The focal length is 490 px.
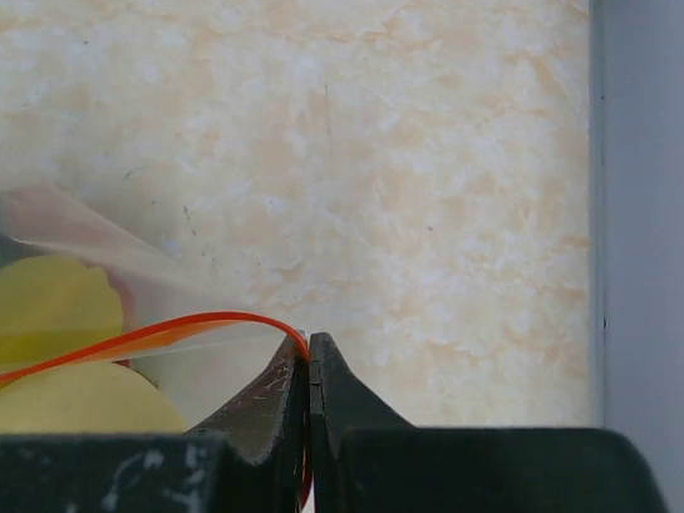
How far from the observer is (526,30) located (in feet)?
1.660

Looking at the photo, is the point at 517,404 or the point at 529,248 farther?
the point at 529,248

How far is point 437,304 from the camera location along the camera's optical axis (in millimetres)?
425

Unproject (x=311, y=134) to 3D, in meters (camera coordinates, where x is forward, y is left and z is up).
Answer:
(0.416, 0.026, 0.102)

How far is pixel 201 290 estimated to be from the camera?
36.7cm

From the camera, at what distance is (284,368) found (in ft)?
0.350

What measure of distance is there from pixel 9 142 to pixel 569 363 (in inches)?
19.56

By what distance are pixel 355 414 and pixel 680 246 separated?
490mm

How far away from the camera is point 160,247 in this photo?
36.4 centimetres

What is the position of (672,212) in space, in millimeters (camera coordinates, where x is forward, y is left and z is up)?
(476, -313, 41)

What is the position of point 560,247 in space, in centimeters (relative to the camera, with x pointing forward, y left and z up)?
(47.4, -20.7, 0.8)

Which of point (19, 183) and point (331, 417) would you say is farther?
point (19, 183)

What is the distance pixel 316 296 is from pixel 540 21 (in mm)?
371

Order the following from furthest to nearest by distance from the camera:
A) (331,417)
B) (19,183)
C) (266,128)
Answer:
(266,128) > (19,183) > (331,417)

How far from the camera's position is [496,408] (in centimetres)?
42.6

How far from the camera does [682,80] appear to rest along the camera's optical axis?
486 millimetres

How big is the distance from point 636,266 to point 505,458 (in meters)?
0.550

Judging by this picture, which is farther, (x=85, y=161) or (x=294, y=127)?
(x=294, y=127)

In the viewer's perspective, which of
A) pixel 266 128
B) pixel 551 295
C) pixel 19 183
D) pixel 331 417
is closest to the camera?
pixel 331 417

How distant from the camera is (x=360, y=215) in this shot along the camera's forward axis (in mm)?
417

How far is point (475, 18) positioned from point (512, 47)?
0.047 meters

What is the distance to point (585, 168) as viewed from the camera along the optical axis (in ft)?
1.640

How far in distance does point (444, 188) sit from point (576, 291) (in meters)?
0.163
